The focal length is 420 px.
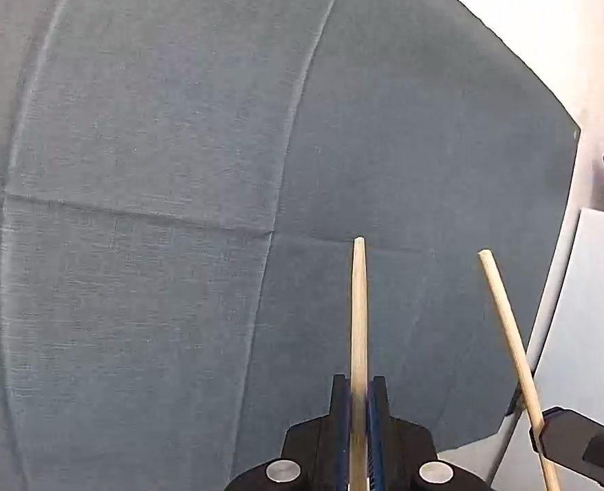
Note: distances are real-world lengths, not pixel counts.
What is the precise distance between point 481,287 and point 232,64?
434 millimetres

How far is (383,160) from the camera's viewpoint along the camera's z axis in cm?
39.3

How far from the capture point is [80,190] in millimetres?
249

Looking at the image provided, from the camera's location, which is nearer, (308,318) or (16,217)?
(16,217)

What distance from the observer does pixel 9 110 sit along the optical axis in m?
0.210

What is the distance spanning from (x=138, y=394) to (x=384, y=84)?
34.0 centimetres

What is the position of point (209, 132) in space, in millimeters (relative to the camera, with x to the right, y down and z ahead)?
(-67, -82, 294)

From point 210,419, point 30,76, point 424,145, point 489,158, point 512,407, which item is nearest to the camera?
point 30,76

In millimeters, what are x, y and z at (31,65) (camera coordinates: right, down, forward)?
(-174, -117, 212)

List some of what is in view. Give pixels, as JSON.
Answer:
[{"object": "upright wooden chopstick", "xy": [359, 318]}]

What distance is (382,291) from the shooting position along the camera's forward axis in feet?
1.404

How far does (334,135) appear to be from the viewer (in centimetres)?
35.5

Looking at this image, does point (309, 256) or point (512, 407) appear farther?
point (512, 407)

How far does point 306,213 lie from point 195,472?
0.256 m

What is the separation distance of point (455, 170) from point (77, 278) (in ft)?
1.301

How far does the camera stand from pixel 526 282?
632 millimetres

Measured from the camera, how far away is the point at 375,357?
0.444m

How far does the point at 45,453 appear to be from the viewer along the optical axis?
0.258 meters
